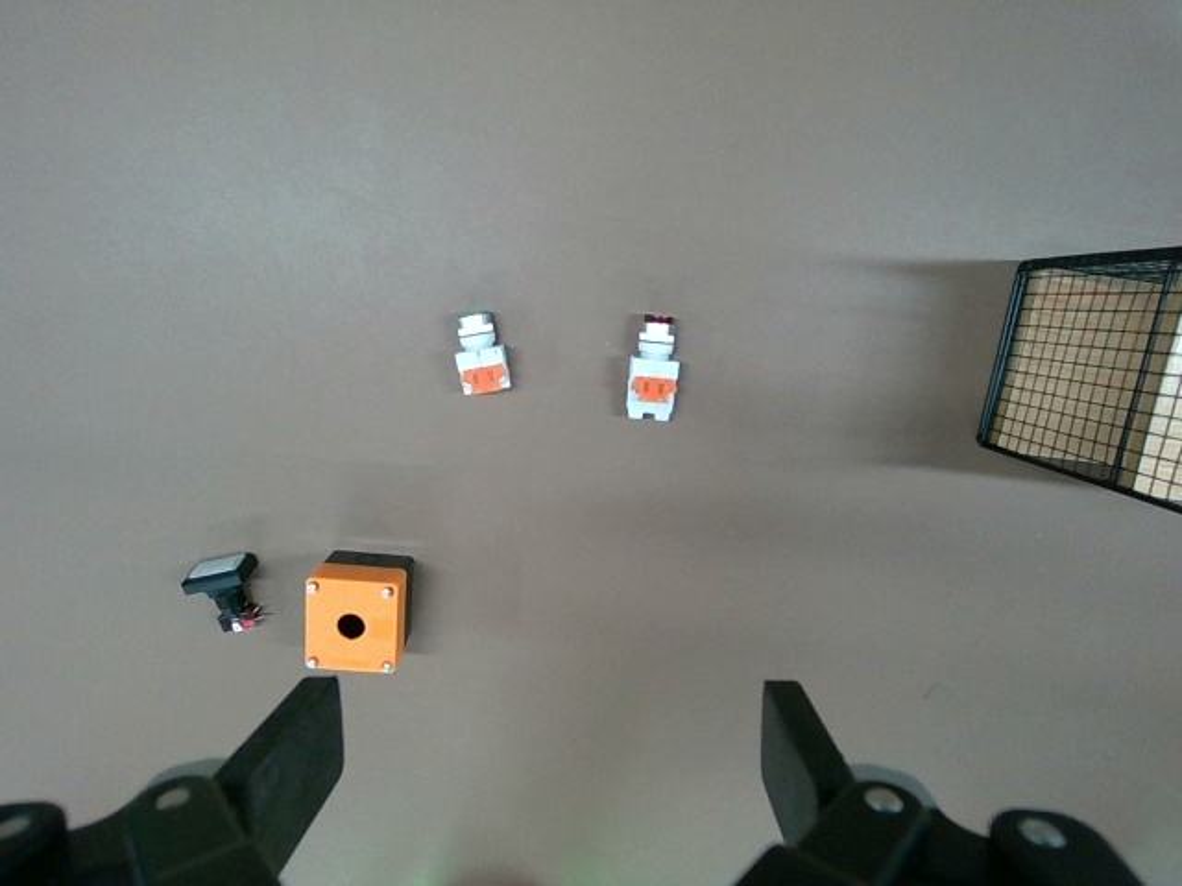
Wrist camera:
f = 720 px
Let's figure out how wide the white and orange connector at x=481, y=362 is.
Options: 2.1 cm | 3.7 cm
3.7 cm
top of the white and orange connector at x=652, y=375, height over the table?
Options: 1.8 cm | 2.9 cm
2.9 cm
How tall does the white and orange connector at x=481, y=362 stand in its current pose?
2.8 cm
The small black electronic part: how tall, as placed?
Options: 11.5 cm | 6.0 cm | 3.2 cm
3.2 cm
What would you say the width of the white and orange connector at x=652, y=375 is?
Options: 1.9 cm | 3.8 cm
3.8 cm
